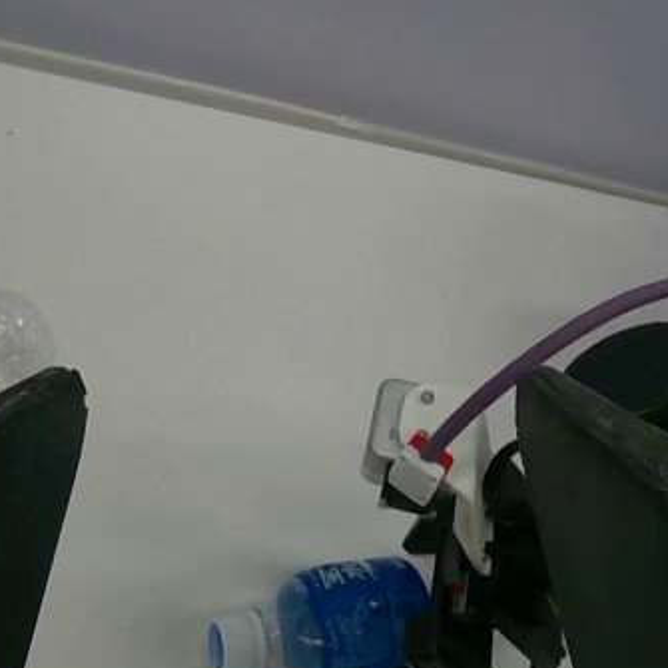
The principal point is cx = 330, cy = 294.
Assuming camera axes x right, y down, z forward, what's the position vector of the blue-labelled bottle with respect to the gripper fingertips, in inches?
(0.3, 6.1, 9.5)
